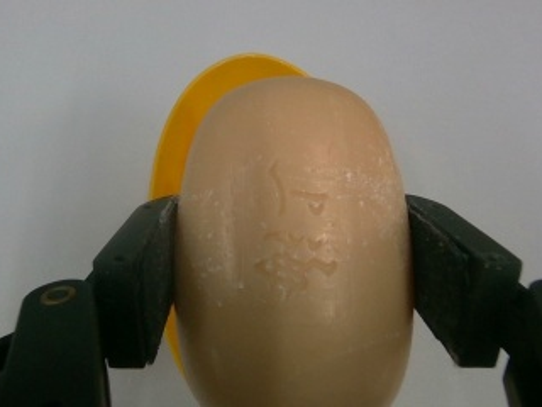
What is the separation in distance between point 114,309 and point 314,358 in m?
0.04

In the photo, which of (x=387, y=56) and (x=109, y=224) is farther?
(x=387, y=56)

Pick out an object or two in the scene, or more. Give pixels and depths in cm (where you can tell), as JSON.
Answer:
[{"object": "orange soap dish", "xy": [192, 109]}, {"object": "soap bar", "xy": [293, 236], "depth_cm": 7.4}]

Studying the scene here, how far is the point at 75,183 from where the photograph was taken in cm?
16.7

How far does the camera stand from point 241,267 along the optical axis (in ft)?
0.24

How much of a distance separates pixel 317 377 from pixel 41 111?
0.18 m

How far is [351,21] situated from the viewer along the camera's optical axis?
0.21m

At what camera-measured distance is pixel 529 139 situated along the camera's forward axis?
197mm

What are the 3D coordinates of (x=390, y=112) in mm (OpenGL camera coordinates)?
(63, 48, -195)

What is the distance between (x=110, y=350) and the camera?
68 mm

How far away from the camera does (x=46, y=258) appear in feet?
0.51

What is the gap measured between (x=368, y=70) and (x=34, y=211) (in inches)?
7.15

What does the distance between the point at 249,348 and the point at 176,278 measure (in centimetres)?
2.4

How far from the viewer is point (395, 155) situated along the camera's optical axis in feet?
0.61

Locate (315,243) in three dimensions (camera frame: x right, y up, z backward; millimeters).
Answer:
(9, -8, -74)

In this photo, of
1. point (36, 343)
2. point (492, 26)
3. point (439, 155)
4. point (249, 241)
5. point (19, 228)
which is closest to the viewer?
point (36, 343)

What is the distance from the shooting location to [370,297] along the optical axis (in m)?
0.08

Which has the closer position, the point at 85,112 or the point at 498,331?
the point at 498,331
